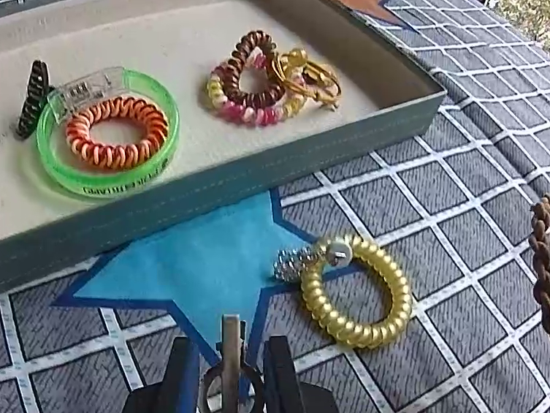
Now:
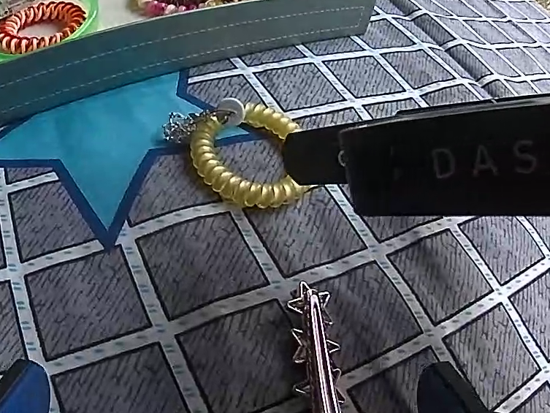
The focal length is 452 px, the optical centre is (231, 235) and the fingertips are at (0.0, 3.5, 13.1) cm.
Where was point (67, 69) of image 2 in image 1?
[168, 204]
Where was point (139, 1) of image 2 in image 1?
[214, 99]
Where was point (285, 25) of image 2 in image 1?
[367, 141]
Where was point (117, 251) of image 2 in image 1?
[252, 400]
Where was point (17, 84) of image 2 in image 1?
[118, 222]
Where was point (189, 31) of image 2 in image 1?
[286, 156]
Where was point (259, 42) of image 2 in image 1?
[341, 156]
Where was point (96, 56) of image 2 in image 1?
[198, 190]
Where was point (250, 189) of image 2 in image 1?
[363, 333]
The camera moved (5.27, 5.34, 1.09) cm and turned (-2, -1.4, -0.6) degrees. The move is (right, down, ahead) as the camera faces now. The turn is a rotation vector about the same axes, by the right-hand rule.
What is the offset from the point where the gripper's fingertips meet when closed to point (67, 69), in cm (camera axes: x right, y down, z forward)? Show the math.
Same point in image 1: (168, 204)
Lens distortion: too large to triangulate
Depth by eye ≈ 18.4 cm
Right of the camera ≈ -7.4 cm
Down from the camera ≈ -7.5 cm
Offset = (right, down, depth) - fingertips = (-7.4, -7.5, 18.4) - (0.0, 3.5, 13.1) = (-7.4, -11.0, 5.3) cm
Between the fingers? no
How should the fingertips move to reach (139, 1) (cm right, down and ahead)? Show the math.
Same point in image 1: (214, 99)
Lens distortion: too large to triangulate
Depth by eye ≈ 24.3 cm
Right of the camera ≈ -5.6 cm
Down from the camera ≈ -14.2 cm
Offset = (right, down, depth) - fingertips = (-5.6, -14.2, 24.3) - (0.0, 3.5, 13.1) = (-5.6, -17.7, 11.2) cm
Between the fingers? no
